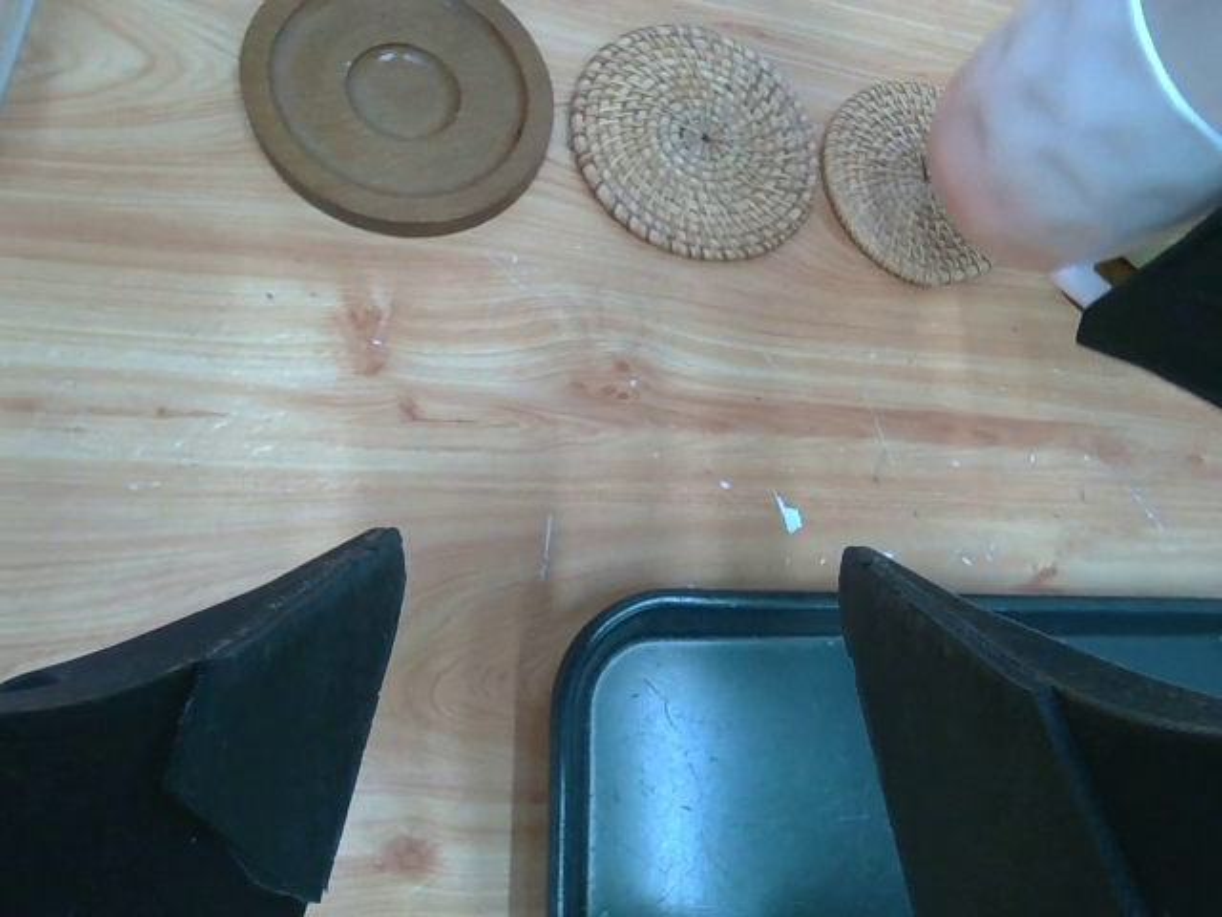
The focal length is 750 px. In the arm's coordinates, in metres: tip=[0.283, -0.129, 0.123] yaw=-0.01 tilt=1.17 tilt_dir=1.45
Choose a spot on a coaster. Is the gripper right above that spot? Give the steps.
Coaster: at (690, 134)
Going straight down, the gripper lands at: (537, 606)
Error right in the picture ~ 0.050 m
Error up in the picture ~ 0.190 m
Picture right, in the arm's axes = (cos(yaw), sin(yaw)) = (cos(-0.01), sin(-0.01)) = (1.000, -0.010)
Picture up, in the arm's axes = (-sin(yaw), cos(yaw)) = (0.010, 1.000)
Move = error right * picture right + error up * picture up = 0.050 * (1.000, -0.010) + 0.190 * (0.010, 1.000) = (0.052, 0.190) m
Goal = tip + move = (0.283, -0.129) + (0.052, 0.190) = (0.335, 0.061) m
Length of the move = sqrt(0.052**2 + 0.190**2) = 0.197 m
Lined up (within 0.02 m)? 0.197 >= 0.02, so no
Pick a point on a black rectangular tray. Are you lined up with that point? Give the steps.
Black rectangular tray: at (715, 784)
Going straight down, the gripper lands at: (537, 606)
Error right in the picture ~ 0.065 m
Error up in the picture ~ -0.057 m
Picture right, in the arm's axes = (cos(yaw), sin(yaw)) = (cos(-0.01), sin(-0.01)) = (1.000, -0.010)
Picture up, in the arm's axes = (-sin(yaw), cos(yaw)) = (0.010, 1.000)
Move = error right * picture right + error up * picture up = 0.065 * (1.000, -0.010) + (-0.057) * (0.010, 1.000) = (0.064, -0.058) m
Goal = tip + move = (0.283, -0.129) + (0.064, -0.058) = (0.347, -0.187) m
Length of the move = sqrt(0.064**2 + (-0.058)**2) = 0.086 m
Lined up (within 0.02 m)? 0.086 >= 0.02, so no
